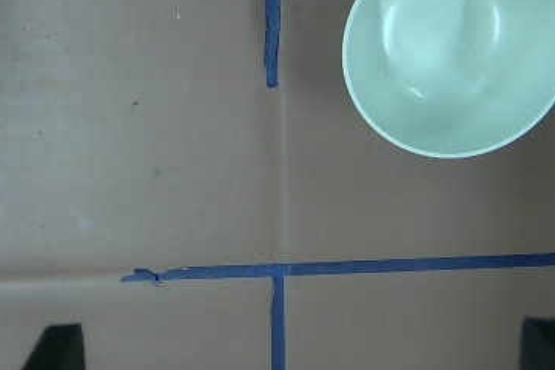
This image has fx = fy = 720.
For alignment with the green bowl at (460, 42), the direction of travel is right.
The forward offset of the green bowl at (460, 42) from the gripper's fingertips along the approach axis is 11.9 in.
